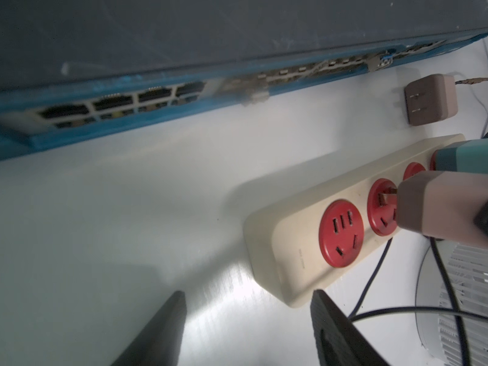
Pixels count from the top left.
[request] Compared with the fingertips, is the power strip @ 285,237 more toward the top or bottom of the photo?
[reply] top
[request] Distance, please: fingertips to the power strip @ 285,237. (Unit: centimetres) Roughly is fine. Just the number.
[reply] 3
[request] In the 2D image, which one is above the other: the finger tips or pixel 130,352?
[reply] the finger tips
